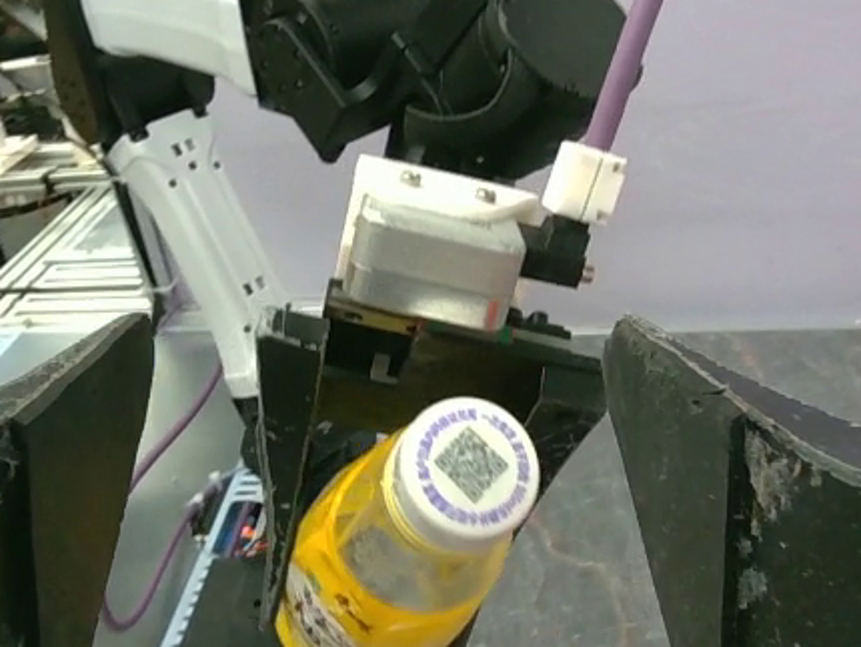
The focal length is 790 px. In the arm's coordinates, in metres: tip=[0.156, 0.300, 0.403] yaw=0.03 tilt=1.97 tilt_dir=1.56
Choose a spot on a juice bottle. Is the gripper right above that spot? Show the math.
Juice bottle: at (403, 543)
Where the gripper would land: (397, 475)
Error right in the picture ≈ 0.000 m
Error up in the picture ≈ -0.005 m
Picture right, in the arm's axes = (cos(yaw), sin(yaw)) = (cos(0.03), sin(0.03)) = (1.000, 0.030)
Picture up, in the arm's axes = (-sin(yaw), cos(yaw)) = (-0.030, 1.000)
Move = error right × picture right + error up × picture up = 0.000 × (1.000, 0.030) + (-0.005) × (-0.030, 1.000) = (0.000, -0.005) m
Target = tip + move = (0.156, 0.300) + (0.000, -0.005) = (0.156, 0.295) m
Length of the move = √(0.000² + (-0.005)²) = 0.005 m
Lined up (within 0.02 m)? 0.005 < 0.02, so yes
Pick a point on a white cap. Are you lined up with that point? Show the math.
White cap: at (465, 463)
Where the gripper would land: (397, 475)
Error right in the picture ≈ 0.015 m
Error up in the picture ≈ -0.003 m
Picture right, in the arm's axes = (cos(yaw), sin(yaw)) = (cos(0.03), sin(0.03)) = (1.000, 0.030)
Picture up, in the arm's axes = (-sin(yaw), cos(yaw)) = (-0.030, 1.000)
Move = error right × picture right + error up × picture up = 0.015 × (1.000, 0.030) + (-0.003) × (-0.030, 1.000) = (0.015, -0.003) m
Target = tip + move = (0.156, 0.300) + (0.015, -0.003) = (0.171, 0.297) m
Length of the move = √(0.015² + (-0.003)²) = 0.015 m
Lined up (within 0.02 m)? 0.015 < 0.02, so yes
